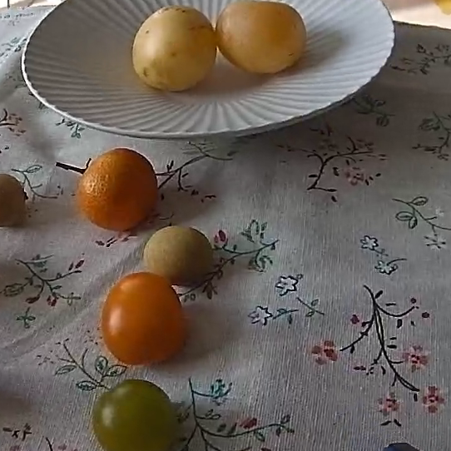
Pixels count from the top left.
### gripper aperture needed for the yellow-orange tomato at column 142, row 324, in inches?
1.2

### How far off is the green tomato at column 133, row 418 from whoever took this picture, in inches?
8.1

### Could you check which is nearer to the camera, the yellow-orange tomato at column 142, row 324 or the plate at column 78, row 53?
yellow-orange tomato

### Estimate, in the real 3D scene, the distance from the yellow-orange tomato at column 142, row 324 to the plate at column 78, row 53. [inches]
7.9

